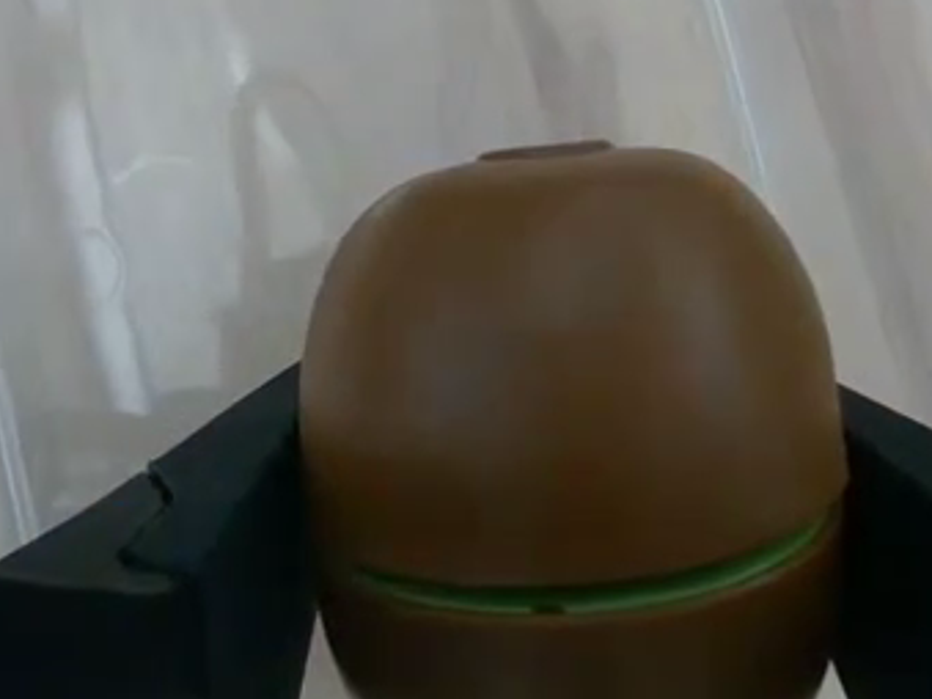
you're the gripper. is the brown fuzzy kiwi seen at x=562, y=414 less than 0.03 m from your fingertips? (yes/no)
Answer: no
